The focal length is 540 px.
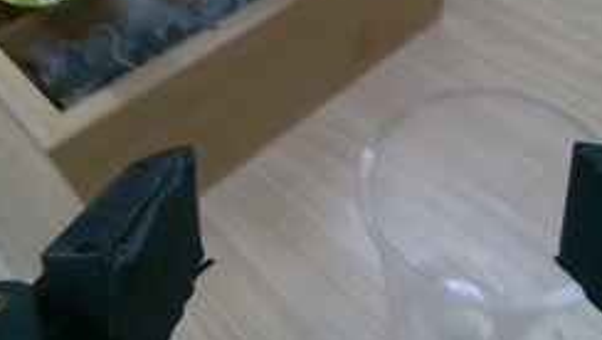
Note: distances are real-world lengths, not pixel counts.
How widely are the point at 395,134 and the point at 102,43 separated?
0.145 metres

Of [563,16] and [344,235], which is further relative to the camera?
[563,16]

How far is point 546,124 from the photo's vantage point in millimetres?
154

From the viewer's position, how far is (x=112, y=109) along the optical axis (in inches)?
7.76

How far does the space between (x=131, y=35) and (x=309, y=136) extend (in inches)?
3.85

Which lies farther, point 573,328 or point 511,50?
point 511,50

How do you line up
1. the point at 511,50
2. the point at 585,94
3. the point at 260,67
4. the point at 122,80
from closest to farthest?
the point at 122,80 < the point at 260,67 < the point at 585,94 < the point at 511,50

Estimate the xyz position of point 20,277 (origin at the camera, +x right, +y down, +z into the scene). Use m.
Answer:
(-0.122, 0.047, 0.245)

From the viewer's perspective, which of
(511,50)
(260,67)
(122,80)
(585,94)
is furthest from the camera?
(511,50)

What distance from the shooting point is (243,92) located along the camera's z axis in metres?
0.239

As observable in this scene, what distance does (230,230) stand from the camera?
0.248 metres

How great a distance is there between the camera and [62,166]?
196 millimetres

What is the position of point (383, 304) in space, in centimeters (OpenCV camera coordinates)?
(3.4, 5.4, 22.0)

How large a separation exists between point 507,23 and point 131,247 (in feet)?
1.001

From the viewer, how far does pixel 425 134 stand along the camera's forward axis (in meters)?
0.182

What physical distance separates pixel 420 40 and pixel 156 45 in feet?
0.518

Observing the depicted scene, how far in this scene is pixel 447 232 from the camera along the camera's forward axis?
0.753ft

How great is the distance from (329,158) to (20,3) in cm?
16.2

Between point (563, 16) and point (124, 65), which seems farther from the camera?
point (563, 16)

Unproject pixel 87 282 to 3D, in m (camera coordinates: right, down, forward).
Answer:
(-0.026, 0.013, 0.067)

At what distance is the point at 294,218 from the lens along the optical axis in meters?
0.249

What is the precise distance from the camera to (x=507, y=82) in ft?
0.947

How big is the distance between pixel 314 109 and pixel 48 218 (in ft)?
0.460
